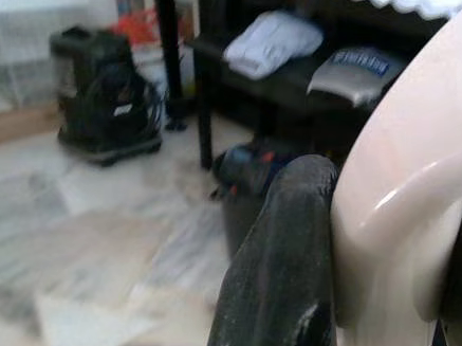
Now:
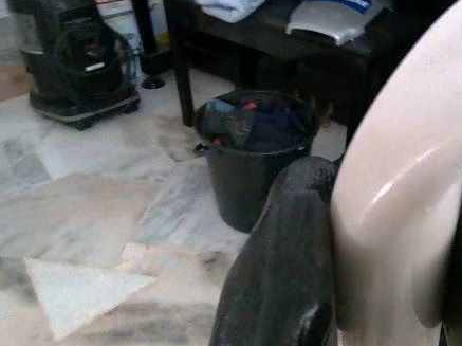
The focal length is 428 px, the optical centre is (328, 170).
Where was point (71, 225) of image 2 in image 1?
[83, 262]
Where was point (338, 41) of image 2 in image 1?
[356, 102]
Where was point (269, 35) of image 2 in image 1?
[290, 92]
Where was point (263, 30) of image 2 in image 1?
[285, 87]
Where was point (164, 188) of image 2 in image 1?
[177, 230]
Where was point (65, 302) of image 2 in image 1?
[69, 339]
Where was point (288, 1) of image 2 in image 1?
[310, 61]
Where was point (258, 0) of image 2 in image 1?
[282, 58]
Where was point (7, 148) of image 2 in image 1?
[31, 181]
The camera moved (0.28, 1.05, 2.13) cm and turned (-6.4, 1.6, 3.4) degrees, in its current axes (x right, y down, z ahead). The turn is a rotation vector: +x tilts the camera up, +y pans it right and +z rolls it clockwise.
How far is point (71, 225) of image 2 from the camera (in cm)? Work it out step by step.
Same point in image 1: (83, 262)
Lens distortion: small
Without the rotation = (83, 262) rotated by (6.4, -1.6, -3.4) degrees = (76, 229)
Shift in x = 76 − 71 = 5 px, too small to triangulate
Depth ≈ 104.6 cm
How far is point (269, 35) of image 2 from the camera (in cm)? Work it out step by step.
Same point in image 1: (290, 92)
Lens distortion: small
Without the rotation = (290, 92) rotated by (6.4, -1.6, -3.4) degrees = (271, 44)
Shift in y = 44 − 35 = 9 px, too small to triangulate
Depth ≈ 98.0 cm
